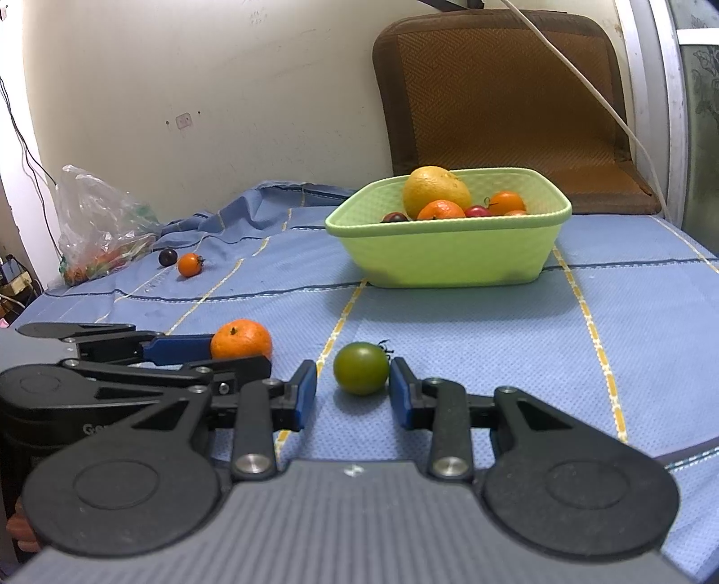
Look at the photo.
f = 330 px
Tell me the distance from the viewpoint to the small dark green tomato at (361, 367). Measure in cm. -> 13.8 cm.
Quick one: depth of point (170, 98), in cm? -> 47.6 cm.
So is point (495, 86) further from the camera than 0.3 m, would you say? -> Yep.
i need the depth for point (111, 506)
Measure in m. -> 0.036 m.
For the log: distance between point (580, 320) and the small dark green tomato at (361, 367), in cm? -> 13.4 cm.
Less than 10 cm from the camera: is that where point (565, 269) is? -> Nope.
